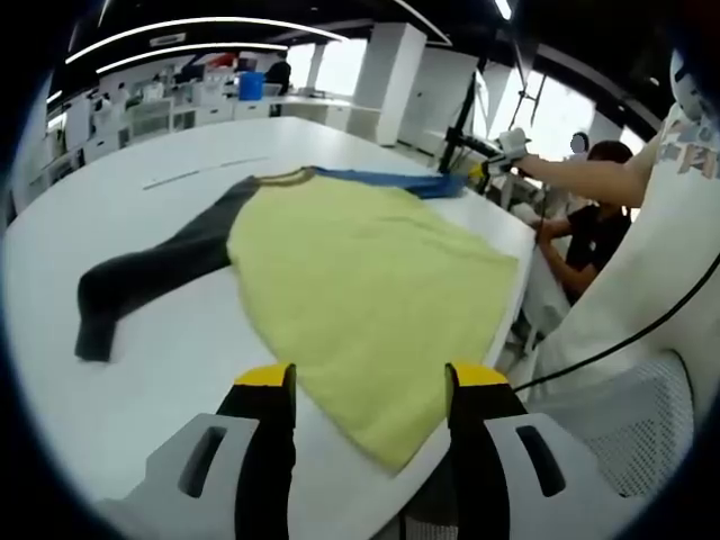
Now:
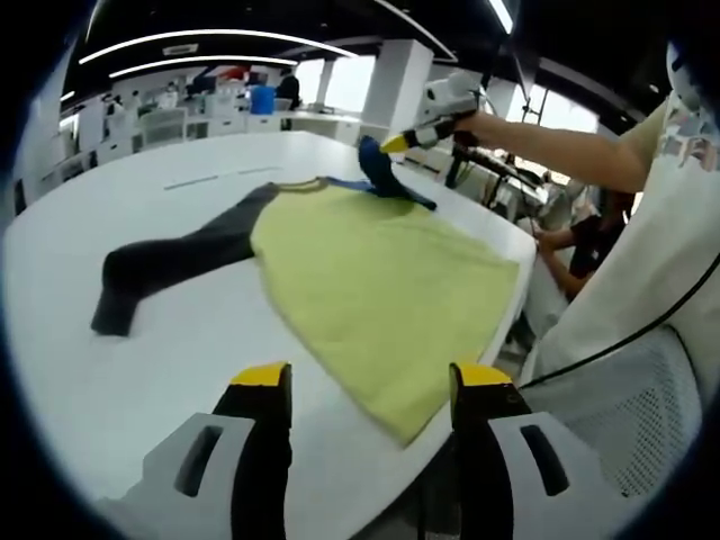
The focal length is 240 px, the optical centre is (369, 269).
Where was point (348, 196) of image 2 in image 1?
[334, 187]
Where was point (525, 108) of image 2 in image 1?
[522, 93]
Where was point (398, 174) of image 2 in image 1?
[389, 161]
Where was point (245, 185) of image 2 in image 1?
[226, 179]
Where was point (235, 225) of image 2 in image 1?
[213, 227]
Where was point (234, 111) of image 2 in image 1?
[222, 99]
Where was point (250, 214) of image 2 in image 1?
[228, 214]
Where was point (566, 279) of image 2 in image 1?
[562, 270]
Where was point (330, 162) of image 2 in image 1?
[318, 149]
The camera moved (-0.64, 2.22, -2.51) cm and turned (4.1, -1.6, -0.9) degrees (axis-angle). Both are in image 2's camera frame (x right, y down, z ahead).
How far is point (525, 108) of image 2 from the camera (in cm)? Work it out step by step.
Match in image 1: (522, 93)
Lens distortion: too large to triangulate
Depth by eye: about 112.5 cm
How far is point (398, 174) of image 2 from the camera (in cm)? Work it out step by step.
Match in image 1: (389, 161)
Lens distortion: too large to triangulate
Depth by eye: about 66.7 cm
